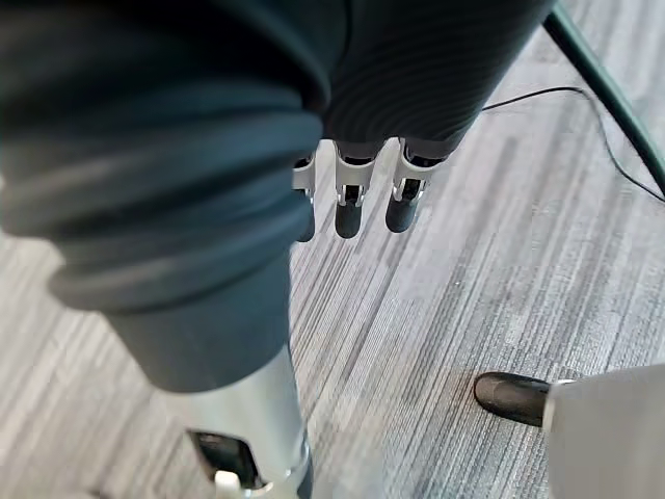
distance from camera to the surface at (x=484, y=297)? Round it. Spell it out. fifty-five centimetres
distance from camera to the surface at (x=139, y=248)? Round it. Spell it out. five centimetres
distance from camera to the surface at (x=442, y=206)? Round it. Spell it out. sixty-one centimetres
distance from camera to the surface at (x=482, y=158)? Round it. Spell it out. sixty-two centimetres
distance from camera to the surface at (x=633, y=90)? Round it. Spell it out. fifty-six centimetres
distance from camera to the surface at (x=436, y=202)? Round it. Spell it out. sixty-two centimetres
